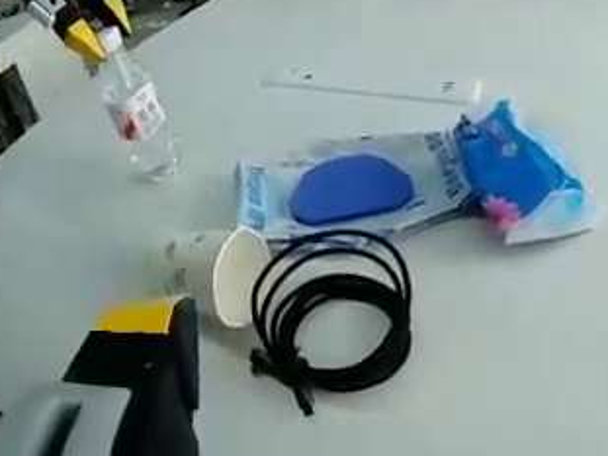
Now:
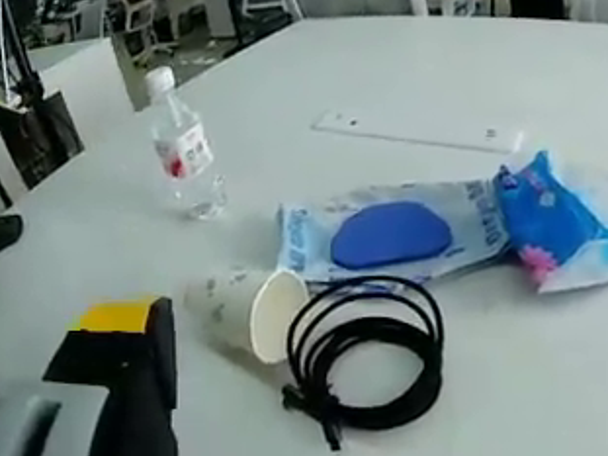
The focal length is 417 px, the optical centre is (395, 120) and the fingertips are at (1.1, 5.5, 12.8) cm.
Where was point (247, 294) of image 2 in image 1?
[208, 256]
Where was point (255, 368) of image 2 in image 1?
[220, 334]
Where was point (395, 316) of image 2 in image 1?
[360, 272]
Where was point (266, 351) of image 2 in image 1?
[231, 315]
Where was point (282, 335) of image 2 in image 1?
[246, 297]
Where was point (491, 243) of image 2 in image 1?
[453, 195]
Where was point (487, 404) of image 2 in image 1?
[458, 359]
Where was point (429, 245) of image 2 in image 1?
[390, 198]
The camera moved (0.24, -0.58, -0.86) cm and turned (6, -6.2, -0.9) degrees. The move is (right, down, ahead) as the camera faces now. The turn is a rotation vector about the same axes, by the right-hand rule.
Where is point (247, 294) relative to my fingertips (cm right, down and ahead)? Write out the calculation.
Same point in image 1: (208, 256)
Lens distortion: too large to triangulate
Depth by eye ≈ 27.8 cm
Right of the camera ≈ -11.1 cm
Down from the camera ≈ 13.0 cm
From the fingertips = (right, down, depth) - fingertips = (-11.1, 13.0, 27.8) - (1.1, 5.5, 12.8) = (-12.2, 7.5, 15.0) cm
Between the fingers? no
